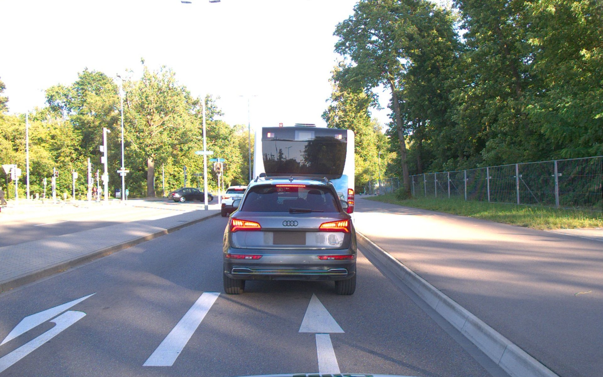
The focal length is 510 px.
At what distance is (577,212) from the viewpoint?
17.2 m

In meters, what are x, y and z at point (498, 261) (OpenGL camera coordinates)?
(3.34, -1.26, -8.82)

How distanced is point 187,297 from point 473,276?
4.18 meters

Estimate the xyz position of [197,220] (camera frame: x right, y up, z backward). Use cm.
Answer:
(-461, -142, -2138)

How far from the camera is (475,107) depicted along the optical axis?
97.3ft

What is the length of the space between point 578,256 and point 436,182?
105 feet

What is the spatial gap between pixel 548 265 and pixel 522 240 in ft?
12.0

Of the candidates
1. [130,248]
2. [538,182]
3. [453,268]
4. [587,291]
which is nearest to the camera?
[587,291]

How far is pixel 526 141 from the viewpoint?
2385cm

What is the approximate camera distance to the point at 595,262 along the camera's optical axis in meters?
8.42

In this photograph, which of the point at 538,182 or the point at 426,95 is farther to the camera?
the point at 426,95

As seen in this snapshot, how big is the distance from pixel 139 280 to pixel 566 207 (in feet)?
55.6

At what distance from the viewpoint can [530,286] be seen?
6.73m

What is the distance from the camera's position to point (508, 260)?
8944 millimetres

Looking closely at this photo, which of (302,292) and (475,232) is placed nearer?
(302,292)

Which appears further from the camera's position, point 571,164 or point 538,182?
point 538,182

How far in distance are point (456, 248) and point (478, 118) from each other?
2577 cm

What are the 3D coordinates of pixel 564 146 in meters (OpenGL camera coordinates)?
(12.08, 1.73, -23.72)

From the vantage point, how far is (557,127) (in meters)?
19.9

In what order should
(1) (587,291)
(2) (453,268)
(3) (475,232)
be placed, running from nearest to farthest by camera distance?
1. (1) (587,291)
2. (2) (453,268)
3. (3) (475,232)

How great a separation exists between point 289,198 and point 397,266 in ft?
11.2

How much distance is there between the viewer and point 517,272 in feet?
25.2

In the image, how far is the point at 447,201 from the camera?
2902cm
